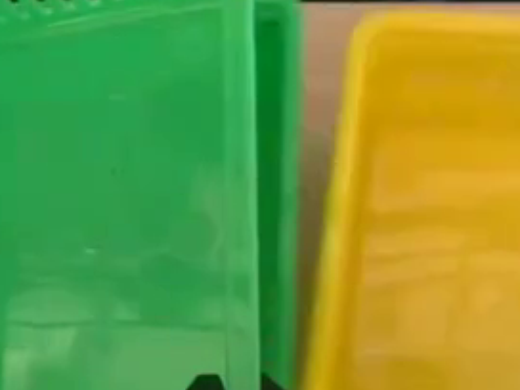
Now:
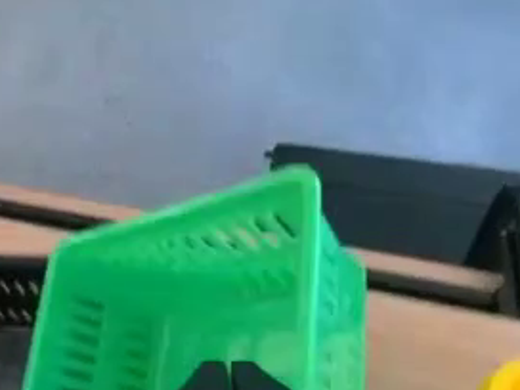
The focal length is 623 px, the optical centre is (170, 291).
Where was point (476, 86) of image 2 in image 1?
out of view
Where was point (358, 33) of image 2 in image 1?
out of view
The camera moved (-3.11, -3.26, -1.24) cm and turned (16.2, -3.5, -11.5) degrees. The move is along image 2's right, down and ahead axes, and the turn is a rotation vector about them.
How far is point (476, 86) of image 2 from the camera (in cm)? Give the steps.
Same point in image 1: out of view, so can't triangulate
Depth ≈ 120.7 cm
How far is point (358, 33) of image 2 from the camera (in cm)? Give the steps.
Same point in image 1: out of view, so can't triangulate
Depth ≈ 130.7 cm
